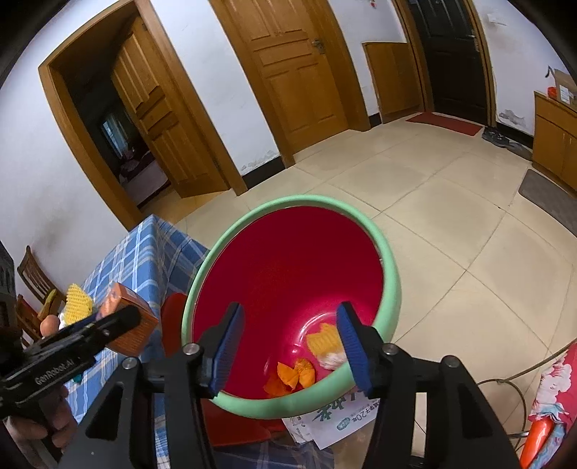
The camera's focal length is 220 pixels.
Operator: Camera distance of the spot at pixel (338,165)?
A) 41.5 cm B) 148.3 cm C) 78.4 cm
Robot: B
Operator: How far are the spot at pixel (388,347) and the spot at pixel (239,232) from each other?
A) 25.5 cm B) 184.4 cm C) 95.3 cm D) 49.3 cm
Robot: A
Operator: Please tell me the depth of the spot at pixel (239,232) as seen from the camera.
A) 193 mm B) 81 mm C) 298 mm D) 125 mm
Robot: C
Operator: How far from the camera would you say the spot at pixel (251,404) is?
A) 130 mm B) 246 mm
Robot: A
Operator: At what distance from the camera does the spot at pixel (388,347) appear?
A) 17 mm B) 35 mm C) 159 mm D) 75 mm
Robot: D
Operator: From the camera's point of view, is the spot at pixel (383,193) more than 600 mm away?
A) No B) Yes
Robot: B
